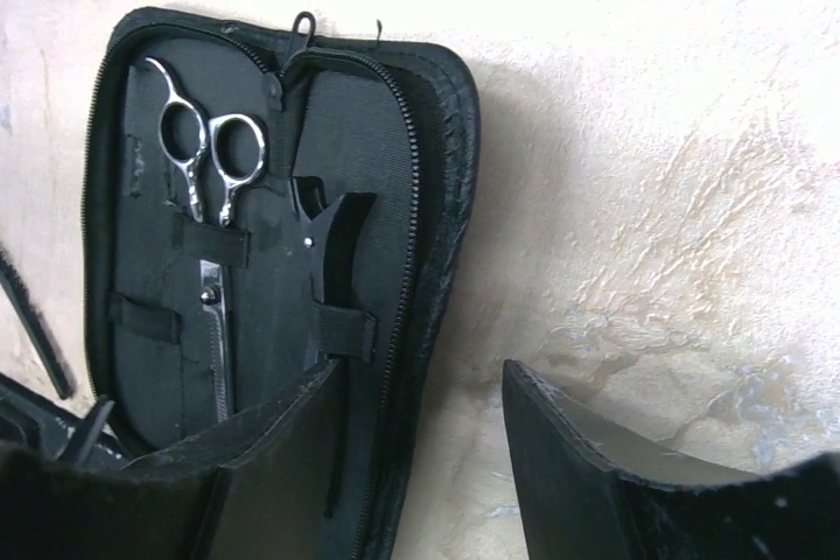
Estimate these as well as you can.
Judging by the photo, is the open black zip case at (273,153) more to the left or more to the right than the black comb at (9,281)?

right

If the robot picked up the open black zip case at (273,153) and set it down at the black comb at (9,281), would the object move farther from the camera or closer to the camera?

farther

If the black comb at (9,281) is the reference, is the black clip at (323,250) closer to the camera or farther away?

closer

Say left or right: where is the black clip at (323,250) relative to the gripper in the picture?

left

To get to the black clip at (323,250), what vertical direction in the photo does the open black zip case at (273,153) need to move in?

down

